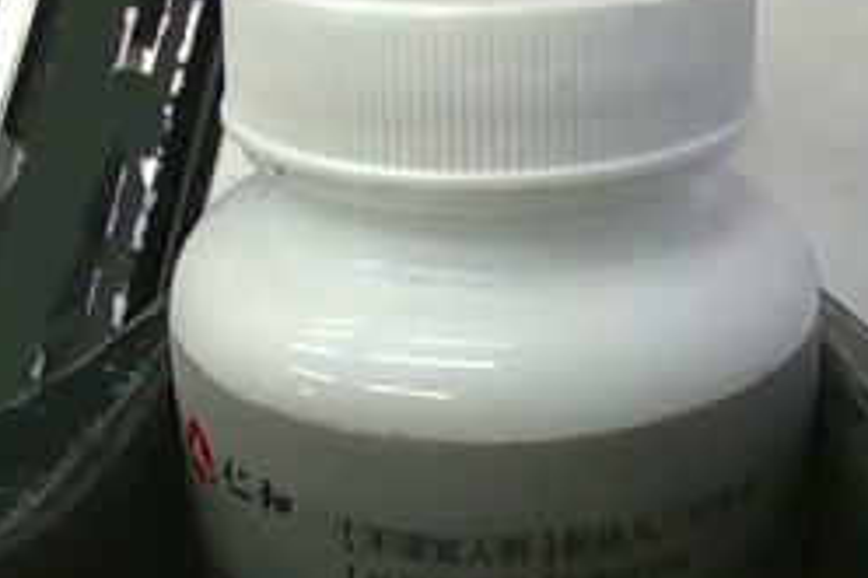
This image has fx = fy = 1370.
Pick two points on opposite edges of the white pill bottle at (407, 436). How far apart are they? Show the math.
Actual size ≈ 4.3 cm
Edges: (187, 436), (806, 436)
Size in the image = 806 − 187 = 619 px
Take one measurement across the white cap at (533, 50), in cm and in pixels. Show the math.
Actual size ≈ 3.5 cm
Edges: (225, 50), (754, 50)
Size in the image = 754 − 225 = 529 px
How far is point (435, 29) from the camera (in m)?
0.081
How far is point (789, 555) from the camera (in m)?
0.101
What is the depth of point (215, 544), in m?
0.095
